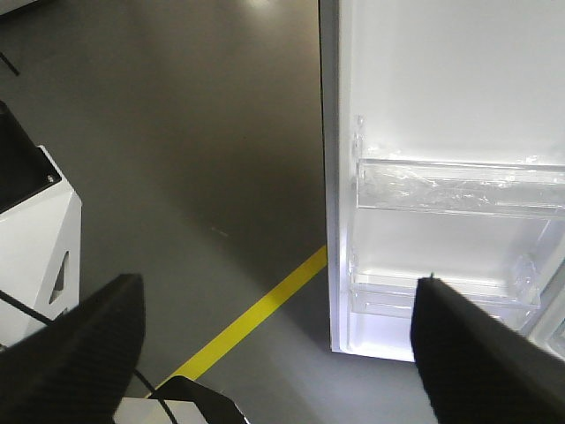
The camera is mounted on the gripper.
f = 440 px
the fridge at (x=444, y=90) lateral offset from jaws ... right: 18 centimeters
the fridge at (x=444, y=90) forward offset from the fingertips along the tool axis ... 39 centimeters
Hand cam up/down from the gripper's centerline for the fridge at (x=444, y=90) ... up
